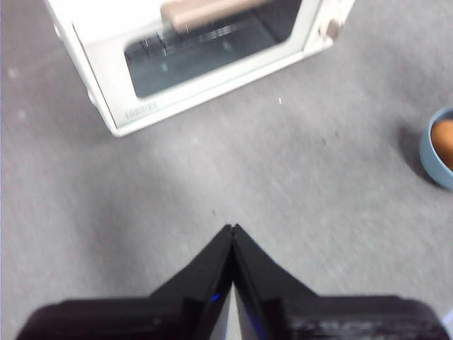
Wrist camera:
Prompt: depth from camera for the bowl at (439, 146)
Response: The estimated depth of the bowl at (439, 146) from the camera is 42.8 centimeters.

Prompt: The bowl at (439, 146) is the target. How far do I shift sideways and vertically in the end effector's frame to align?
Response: The in-plane displacement from the gripper axis to the bowl at (439, 146) amounts to 27.4 centimeters to the right and 4.9 centimeters down.

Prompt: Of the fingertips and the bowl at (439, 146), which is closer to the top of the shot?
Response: The bowl at (439, 146) is closer to the top edge than the fingertips.

